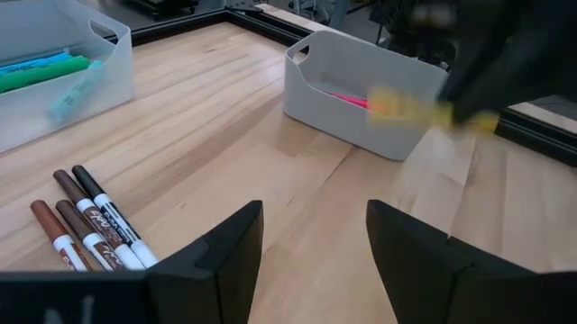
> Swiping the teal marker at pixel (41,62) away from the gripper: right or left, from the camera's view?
Left.
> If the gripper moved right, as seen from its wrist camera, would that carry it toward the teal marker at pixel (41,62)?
No.
